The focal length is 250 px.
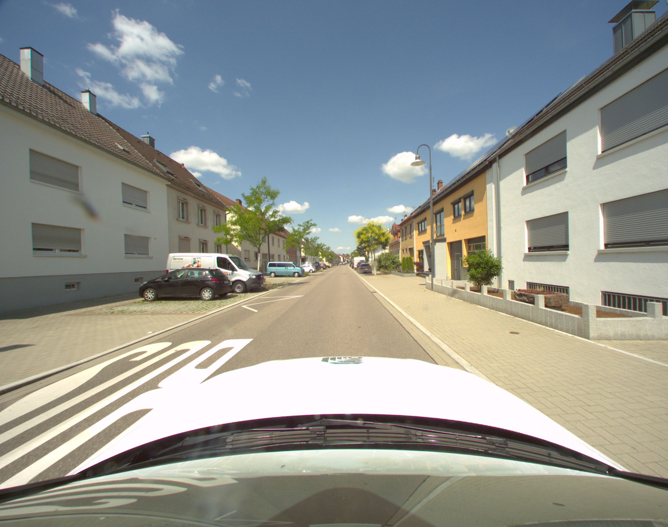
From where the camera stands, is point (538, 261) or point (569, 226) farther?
point (538, 261)

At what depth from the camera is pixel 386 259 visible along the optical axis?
39996 mm

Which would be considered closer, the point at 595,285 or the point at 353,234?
the point at 595,285

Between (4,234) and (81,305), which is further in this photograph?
(81,305)

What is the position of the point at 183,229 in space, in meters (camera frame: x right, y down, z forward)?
(-11.87, -2.45, 19.13)

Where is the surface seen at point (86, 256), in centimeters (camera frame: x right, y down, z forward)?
(-1189, -25, 1178)

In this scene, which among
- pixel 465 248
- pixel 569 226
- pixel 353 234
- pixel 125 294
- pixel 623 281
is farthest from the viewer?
pixel 353 234

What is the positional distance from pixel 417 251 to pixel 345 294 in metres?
18.4

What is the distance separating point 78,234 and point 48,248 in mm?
1380

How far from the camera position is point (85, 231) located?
38.7ft

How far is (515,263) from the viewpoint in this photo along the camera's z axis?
11650mm

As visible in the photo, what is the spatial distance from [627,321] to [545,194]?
7.14m

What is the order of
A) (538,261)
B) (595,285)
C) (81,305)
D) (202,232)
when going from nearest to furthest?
1. (595,285)
2. (538,261)
3. (81,305)
4. (202,232)

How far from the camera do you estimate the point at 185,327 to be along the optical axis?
6.90 metres

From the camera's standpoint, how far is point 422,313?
727cm

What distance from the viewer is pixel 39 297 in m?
9.86

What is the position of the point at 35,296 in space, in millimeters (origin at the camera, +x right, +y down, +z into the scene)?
(-11810, 1313, 9743)

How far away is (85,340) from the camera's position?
18.9ft

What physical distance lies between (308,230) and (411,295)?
77.6 feet

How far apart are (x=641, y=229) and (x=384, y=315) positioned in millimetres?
7150

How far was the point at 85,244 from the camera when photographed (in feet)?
38.7

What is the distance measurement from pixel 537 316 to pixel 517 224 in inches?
303

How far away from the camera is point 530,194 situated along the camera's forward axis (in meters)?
10.6
